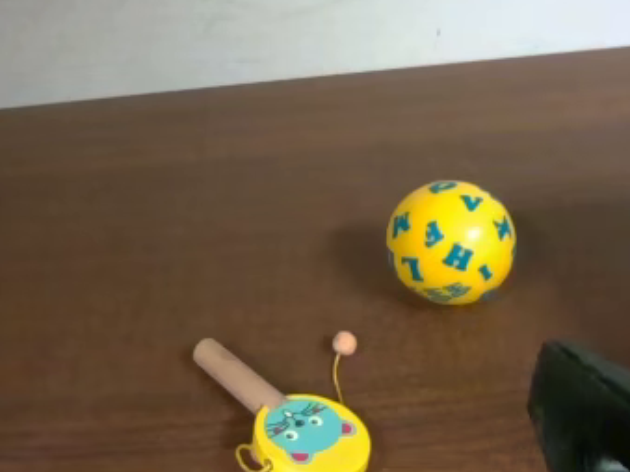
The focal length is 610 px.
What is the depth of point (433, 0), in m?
0.572
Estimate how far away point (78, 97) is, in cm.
62.7
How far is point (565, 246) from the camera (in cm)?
36.1
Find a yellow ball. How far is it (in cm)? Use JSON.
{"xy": [448, 235], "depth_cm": 29.8}
